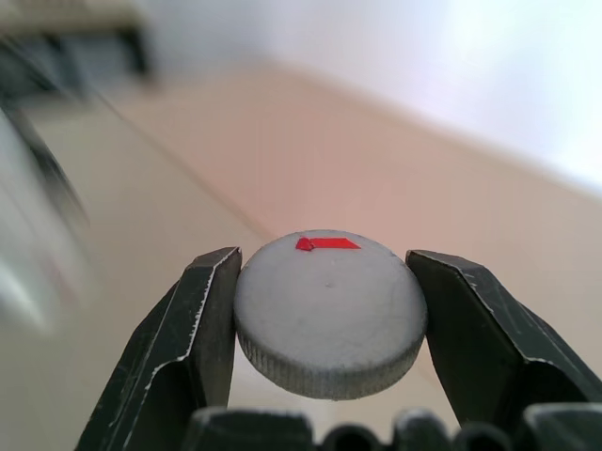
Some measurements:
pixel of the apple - no apple in view
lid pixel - x=329, y=310
